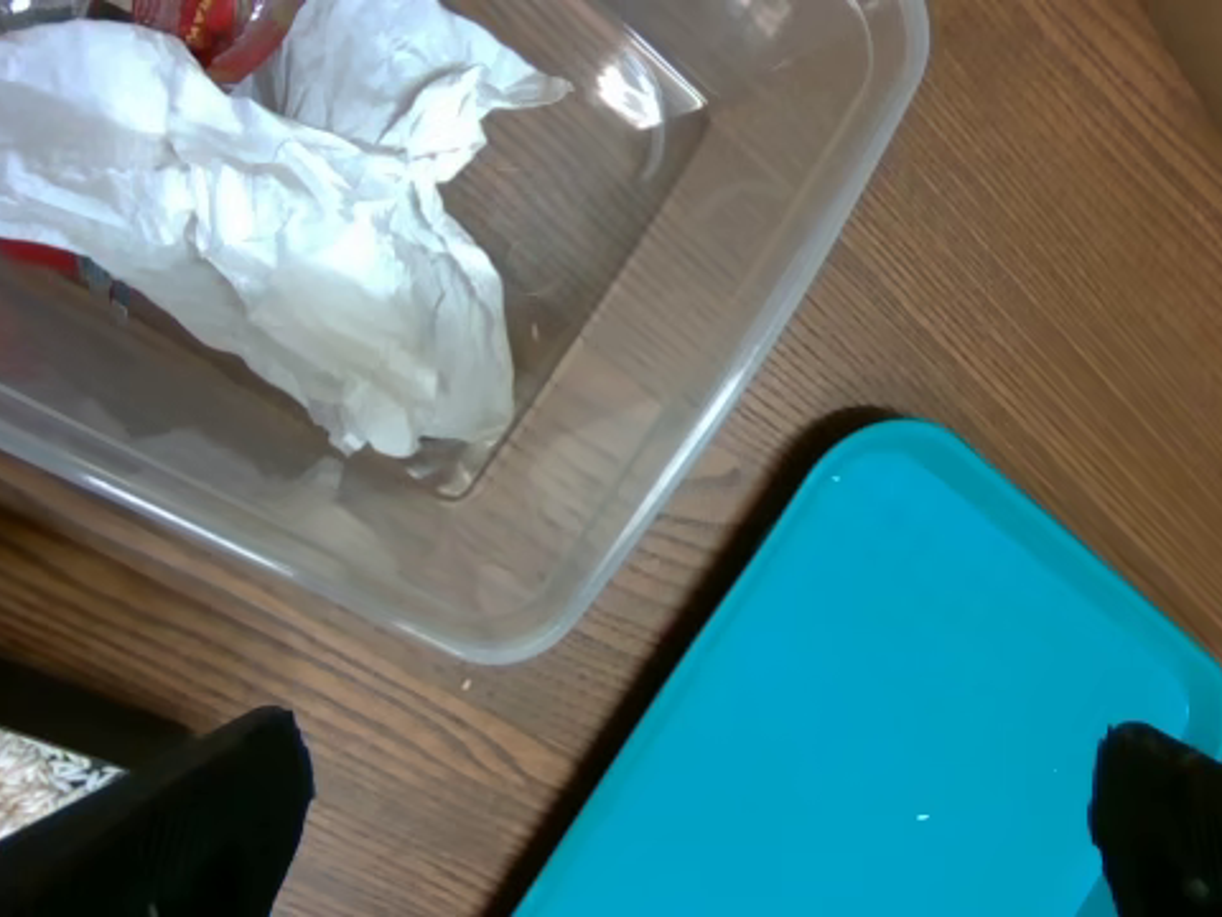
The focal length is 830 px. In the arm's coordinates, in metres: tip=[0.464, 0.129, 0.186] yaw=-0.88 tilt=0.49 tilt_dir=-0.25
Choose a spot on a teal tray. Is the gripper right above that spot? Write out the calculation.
Teal tray: pixel (849, 775)
Spot straight below the gripper: (467, 469)
Offset right in the picture ≈ 0.150 m
Offset up in the picture ≈ -0.140 m
Picture right, in the arm's axes = (cos(yaw), sin(yaw)) = (cos(-0.88), sin(-0.88)) = (0.637, -0.771)
Picture up, in the arm's axes = (-sin(yaw), cos(yaw)) = (0.771, 0.637)
Move = offset right · picture right + offset up · picture up = 0.150 · (0.637, -0.771) + (-0.140) · (0.771, 0.637) = (-0.012, -0.205) m
Target = tip + move = (0.464, 0.129) + (-0.012, -0.205) = (0.452, -0.076) m
Length of the move = √((-0.012)² + (-0.205)²) = 0.205 m
Lined up (within 0.02 m)? 0.205 ≥ 0.02, so no
